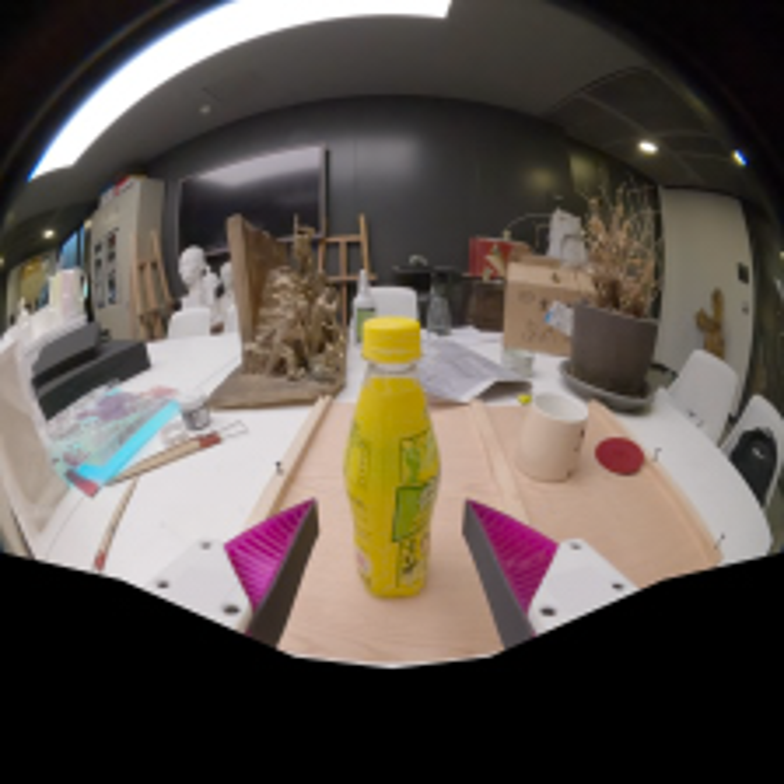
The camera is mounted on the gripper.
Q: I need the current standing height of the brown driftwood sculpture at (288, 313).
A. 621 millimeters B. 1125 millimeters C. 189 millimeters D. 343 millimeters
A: D.
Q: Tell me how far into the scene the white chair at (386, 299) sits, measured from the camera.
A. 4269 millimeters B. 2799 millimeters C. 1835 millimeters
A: C.
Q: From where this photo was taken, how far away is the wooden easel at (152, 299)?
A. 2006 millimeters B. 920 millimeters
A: A.
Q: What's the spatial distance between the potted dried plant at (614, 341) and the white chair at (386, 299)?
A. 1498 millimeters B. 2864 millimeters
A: A.
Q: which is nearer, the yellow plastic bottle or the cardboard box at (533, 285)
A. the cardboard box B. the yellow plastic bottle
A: B.
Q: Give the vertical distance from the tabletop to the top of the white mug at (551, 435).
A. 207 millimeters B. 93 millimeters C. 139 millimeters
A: B.
